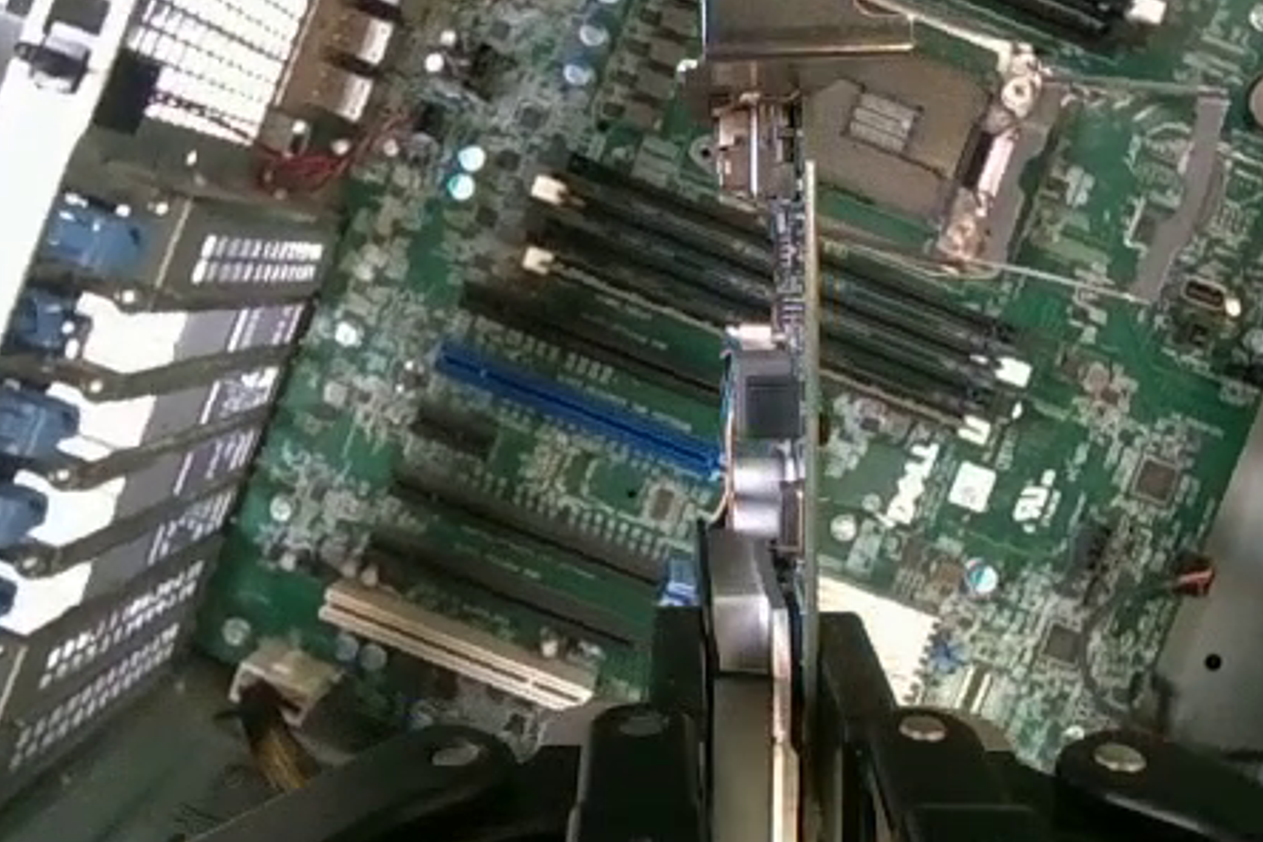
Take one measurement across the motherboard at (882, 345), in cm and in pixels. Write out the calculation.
Actual span: about 28.7 cm
Endpoints: (353, 169), (1236, 463)
Span in the image = sqrt((1236 - 353)^2 + (463 - 169)^2) = 931 px
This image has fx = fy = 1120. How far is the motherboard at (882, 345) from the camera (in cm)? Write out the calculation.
Distance = focal length * actual span / span in the image = 1120 * 28.7 / 931 = 34.5 cm
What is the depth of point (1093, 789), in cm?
9.6
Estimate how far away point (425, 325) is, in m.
0.346
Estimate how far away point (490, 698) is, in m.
0.346
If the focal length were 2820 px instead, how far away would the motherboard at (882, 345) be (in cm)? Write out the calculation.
Distance = focal length * actual span / span in the image = 2820 * 28.7 / 931 = 86.9 cm
